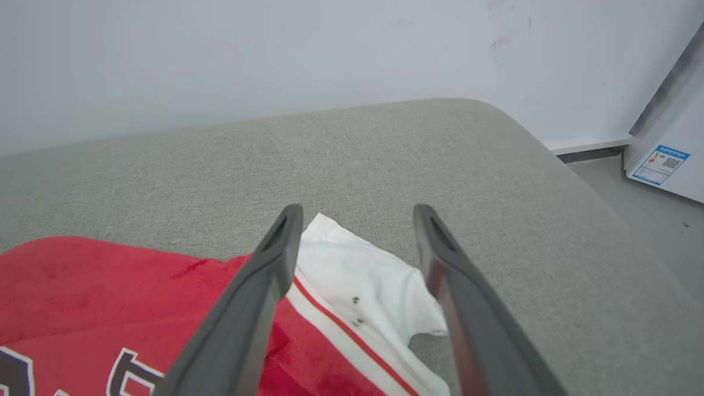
(1) Compare the depth of the floor @ 656,205 and the white sleeve @ 361,282. Which is farther?
(a) the white sleeve
(b) the floor
Solution: b
(2) What is the true 3D distance from the floor @ 656,205 to the white sleeve @ 361,282?
(a) 168.0 centimeters
(b) 91.6 centimeters
Solution: b
(3) How far is it from point 517,68 over to point 276,288?
(a) 39.2 centimeters
(b) 68.3 centimeters
Solution: b
(4) Distance between point 126,204 and point 451,84 please
(a) 90.7 centimeters
(b) 57.4 centimeters
(c) 143.3 centimeters
(d) 36.4 centimeters
Solution: b
(5) How far do you reckon point 620,376 is from point 212,323?
(a) 39.8 centimeters
(b) 13.9 centimeters
(c) 23.5 centimeters
Solution: c
(6) How far into the scene is point 341,279, counting from the camera?
(a) 90.1 centimeters
(b) 41.1 centimeters
(c) 197.4 centimeters
(d) 18.8 centimeters
Solution: d
(7) What's the camera's distance to point 451,84?
(a) 13.4 centimeters
(b) 28.0 centimeters
(c) 58.1 centimeters
Solution: c
